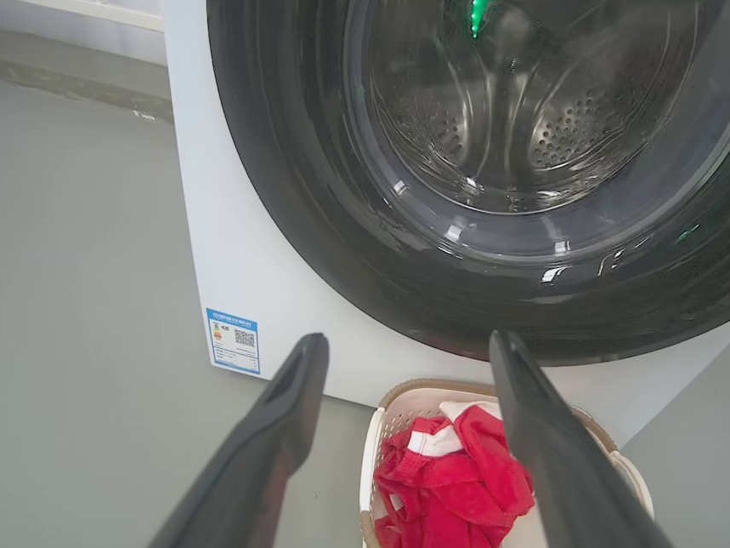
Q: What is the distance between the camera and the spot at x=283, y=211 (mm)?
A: About 383 mm
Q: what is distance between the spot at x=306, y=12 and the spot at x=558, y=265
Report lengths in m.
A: About 0.298 m
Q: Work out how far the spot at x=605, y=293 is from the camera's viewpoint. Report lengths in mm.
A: About 361 mm
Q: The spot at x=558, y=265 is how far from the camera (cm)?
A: About 37.8 cm
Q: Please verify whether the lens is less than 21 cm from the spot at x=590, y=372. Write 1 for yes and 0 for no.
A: 0
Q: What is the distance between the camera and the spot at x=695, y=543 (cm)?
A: About 51.0 cm
